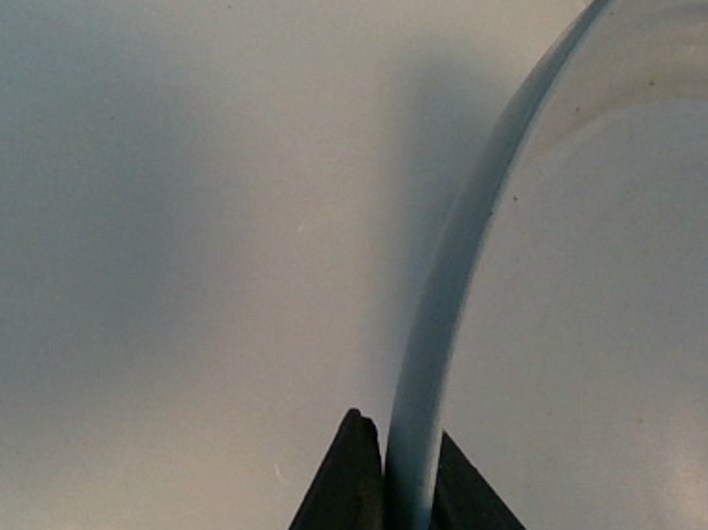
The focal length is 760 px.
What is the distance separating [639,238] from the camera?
0.141 meters

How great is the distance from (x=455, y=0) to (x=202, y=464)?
36.5 centimetres

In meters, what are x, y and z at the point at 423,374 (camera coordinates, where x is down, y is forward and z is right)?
(0.013, 0.088, 0.008)

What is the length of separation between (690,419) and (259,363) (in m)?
0.263

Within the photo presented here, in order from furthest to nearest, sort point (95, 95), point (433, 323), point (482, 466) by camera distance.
point (95, 95) > point (482, 466) > point (433, 323)

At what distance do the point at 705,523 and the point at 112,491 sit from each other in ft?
0.825

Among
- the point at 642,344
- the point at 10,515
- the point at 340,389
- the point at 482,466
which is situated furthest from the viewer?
the point at 340,389

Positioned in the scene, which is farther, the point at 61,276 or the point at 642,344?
the point at 61,276

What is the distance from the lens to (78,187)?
340 mm

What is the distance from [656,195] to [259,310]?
0.886 ft

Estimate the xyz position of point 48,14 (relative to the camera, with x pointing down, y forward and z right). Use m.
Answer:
(-0.117, 0.346, -0.143)

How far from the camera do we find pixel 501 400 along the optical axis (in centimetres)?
12.0

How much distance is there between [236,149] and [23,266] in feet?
0.426

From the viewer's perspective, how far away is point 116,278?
344 mm

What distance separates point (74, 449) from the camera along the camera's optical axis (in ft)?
1.040

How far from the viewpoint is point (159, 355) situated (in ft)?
1.150

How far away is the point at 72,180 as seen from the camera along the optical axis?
339 mm

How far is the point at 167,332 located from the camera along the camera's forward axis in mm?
355

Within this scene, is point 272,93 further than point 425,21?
No

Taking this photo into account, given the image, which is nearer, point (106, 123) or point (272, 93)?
point (106, 123)

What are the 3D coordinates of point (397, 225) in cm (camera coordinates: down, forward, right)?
(-2.4, 46.2, 2.6)

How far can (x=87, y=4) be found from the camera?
35.9 centimetres

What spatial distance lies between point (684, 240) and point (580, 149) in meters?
0.035
